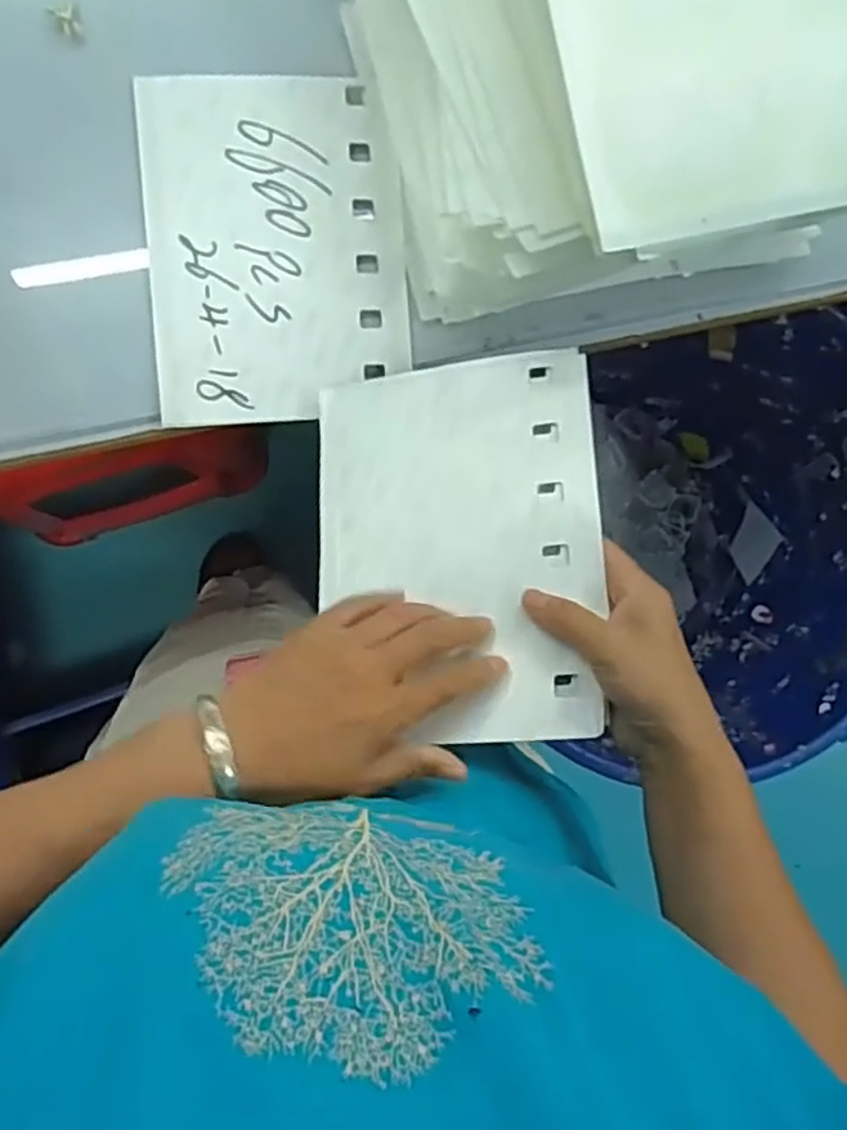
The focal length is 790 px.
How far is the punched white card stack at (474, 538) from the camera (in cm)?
47.4
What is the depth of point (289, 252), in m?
0.54
